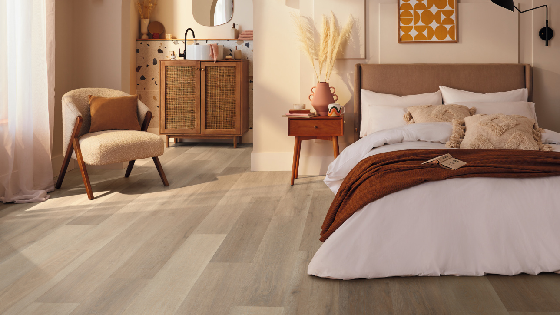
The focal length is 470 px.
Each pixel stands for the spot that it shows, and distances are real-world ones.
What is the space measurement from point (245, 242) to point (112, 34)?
3.08m

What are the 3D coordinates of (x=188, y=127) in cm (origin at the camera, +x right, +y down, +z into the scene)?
(-117, -38, 605)

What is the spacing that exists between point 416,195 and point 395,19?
2.60 meters

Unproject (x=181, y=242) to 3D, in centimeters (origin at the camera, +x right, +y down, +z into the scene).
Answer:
(-54, 47, 262)

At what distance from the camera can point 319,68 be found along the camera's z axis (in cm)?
444

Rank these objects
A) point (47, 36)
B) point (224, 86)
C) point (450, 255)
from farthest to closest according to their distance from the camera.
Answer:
1. point (224, 86)
2. point (47, 36)
3. point (450, 255)

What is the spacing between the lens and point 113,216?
10.3ft

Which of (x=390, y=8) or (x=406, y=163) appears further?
(x=390, y=8)

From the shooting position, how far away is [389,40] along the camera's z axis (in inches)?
171

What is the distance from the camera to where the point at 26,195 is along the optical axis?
3.56 metres

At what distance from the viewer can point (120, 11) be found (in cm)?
469

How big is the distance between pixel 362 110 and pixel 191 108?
8.54 feet

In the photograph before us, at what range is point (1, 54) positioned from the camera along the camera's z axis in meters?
3.39

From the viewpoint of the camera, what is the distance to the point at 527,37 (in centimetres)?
427

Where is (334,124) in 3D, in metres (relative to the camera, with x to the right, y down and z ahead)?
(0.47, -0.28, 4.09)

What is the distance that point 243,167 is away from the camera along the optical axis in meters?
4.81

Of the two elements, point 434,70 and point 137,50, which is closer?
point 434,70

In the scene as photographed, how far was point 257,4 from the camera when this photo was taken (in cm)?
448

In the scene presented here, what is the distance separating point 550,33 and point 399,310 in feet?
11.5

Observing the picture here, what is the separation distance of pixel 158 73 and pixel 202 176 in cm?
247

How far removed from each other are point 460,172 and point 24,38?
328 cm

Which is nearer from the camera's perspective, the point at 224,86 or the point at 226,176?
the point at 226,176

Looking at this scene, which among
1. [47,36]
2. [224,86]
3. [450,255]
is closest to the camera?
[450,255]
